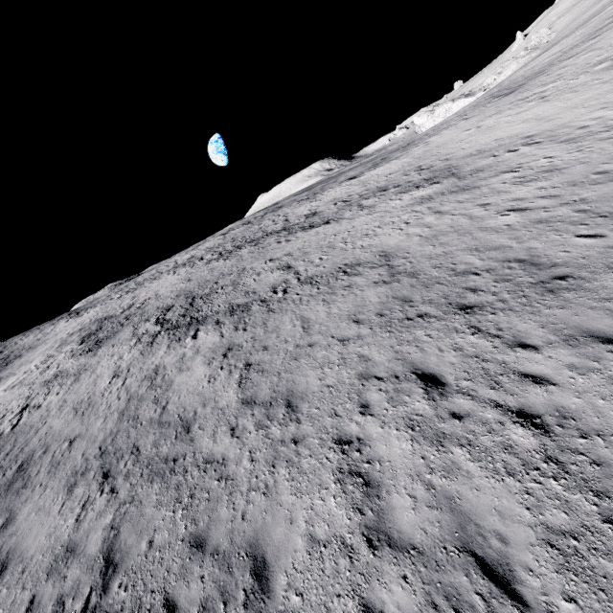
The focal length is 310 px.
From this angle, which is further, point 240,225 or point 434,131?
point 240,225

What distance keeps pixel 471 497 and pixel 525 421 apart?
2016 millimetres

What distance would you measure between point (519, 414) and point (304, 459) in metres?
5.04

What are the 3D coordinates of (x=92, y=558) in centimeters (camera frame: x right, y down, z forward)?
(-542, 639, 776)

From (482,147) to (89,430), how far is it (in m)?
29.9

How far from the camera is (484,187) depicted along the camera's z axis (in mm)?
17094

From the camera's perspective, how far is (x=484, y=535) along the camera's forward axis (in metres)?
5.20

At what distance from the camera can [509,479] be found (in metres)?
5.71

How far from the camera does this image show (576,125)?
1777 centimetres

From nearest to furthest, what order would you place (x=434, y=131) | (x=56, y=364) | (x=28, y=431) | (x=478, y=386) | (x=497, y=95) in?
(x=478, y=386) → (x=28, y=431) → (x=56, y=364) → (x=497, y=95) → (x=434, y=131)

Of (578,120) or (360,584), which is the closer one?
(360,584)

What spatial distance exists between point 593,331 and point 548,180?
1054 centimetres

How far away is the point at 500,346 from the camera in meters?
8.23

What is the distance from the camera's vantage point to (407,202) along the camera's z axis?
21.0 meters

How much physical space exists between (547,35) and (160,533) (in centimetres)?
9715

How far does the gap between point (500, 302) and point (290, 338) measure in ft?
25.0

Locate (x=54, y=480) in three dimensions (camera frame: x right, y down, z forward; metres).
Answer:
(-9.19, 6.33, 11.16)

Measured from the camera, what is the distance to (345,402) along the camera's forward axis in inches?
345

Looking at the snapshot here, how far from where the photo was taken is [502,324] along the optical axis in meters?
8.80

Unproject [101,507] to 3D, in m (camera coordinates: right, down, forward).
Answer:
(-6.11, 5.97, 9.12)

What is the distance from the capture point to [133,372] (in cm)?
1667

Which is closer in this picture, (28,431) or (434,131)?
(28,431)

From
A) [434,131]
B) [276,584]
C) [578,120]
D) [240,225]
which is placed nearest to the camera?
[276,584]
